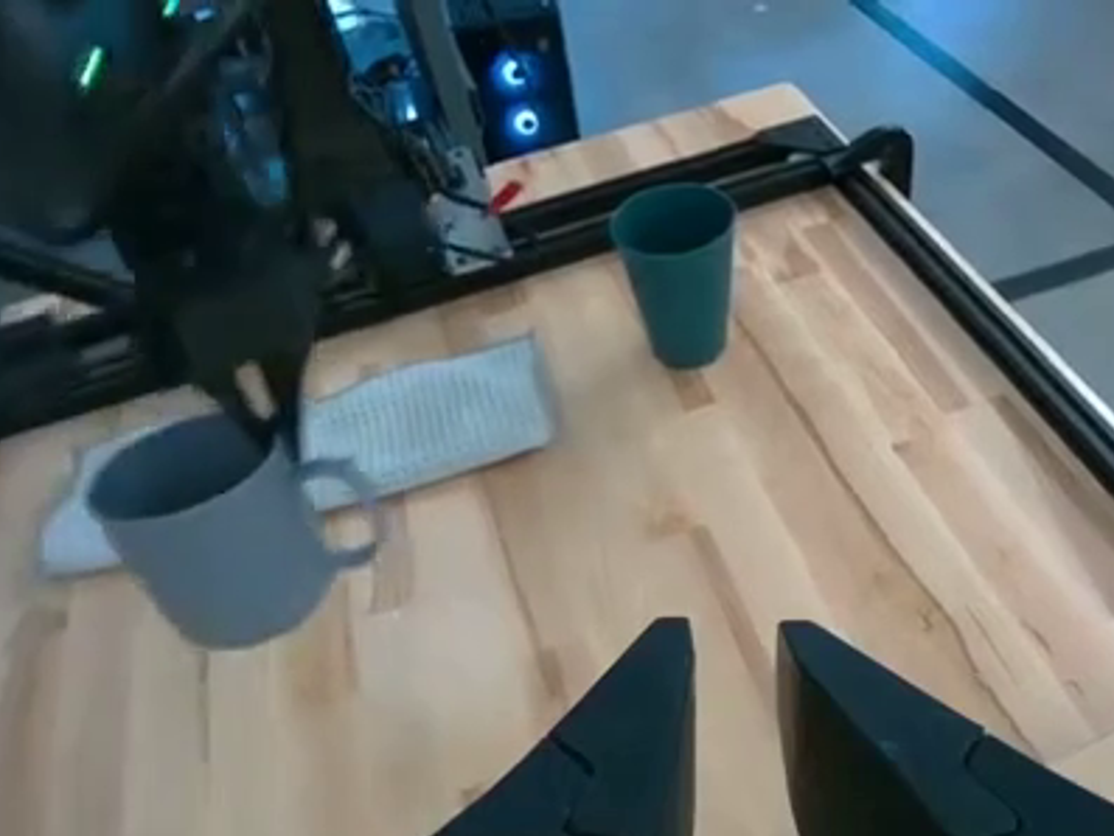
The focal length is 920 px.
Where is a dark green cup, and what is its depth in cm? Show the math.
Location: (677, 220)
Edges: (672, 186), (672, 366)
Size in the image = 366 − 186 = 180 px
Real size ≈ 12.1 cm
Distance = focal length × real size ÷ size in the image = 920 × 12.1 ÷ 180 = 61.8 cm
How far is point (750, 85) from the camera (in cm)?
266.5
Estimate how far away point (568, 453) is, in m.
0.618
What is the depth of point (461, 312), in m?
0.729
